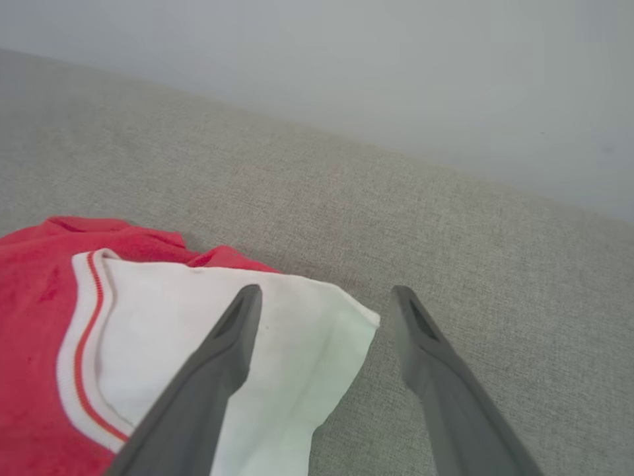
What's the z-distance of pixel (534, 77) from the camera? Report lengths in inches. 12.1 inches
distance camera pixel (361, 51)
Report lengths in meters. 0.347 meters
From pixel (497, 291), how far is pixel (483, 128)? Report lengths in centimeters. 24.1 centimeters
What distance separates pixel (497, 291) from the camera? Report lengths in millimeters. 207 millimeters
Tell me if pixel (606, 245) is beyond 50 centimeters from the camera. no
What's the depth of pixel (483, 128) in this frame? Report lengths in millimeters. 372 millimeters
